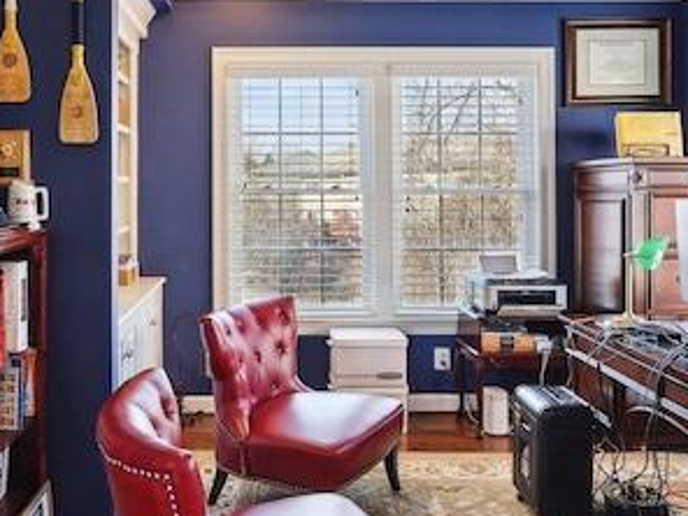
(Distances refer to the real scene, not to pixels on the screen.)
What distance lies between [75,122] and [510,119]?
2.92 meters

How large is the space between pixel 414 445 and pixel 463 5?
8.77 ft

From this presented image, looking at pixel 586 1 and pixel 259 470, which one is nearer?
pixel 259 470

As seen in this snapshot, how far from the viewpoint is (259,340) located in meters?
3.16

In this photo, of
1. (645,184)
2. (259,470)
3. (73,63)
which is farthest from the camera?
(645,184)

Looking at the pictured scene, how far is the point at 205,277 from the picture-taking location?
4.24 meters

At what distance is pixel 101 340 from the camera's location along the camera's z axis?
2512 millimetres

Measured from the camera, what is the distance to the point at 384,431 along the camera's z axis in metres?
3.00

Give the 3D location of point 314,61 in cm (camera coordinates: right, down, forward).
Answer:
(-19, -125, 418)

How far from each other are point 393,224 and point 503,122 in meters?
0.96

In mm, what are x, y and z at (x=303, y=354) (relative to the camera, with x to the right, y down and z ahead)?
(-277, 594, 4355)

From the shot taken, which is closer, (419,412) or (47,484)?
(47,484)

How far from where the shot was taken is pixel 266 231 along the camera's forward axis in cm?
431

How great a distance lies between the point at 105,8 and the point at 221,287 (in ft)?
7.04

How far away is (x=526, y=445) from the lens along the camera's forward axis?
308 cm

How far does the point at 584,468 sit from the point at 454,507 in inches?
22.9

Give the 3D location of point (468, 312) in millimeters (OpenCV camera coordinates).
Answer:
(724, 308, 4226)

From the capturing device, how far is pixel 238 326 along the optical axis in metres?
3.05

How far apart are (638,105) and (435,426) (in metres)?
2.39

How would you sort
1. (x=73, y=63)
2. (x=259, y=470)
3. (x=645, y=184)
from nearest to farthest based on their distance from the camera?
(x=73, y=63)
(x=259, y=470)
(x=645, y=184)

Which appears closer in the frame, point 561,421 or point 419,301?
point 561,421

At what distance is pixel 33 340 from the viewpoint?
7.76ft

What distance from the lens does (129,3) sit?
132 inches
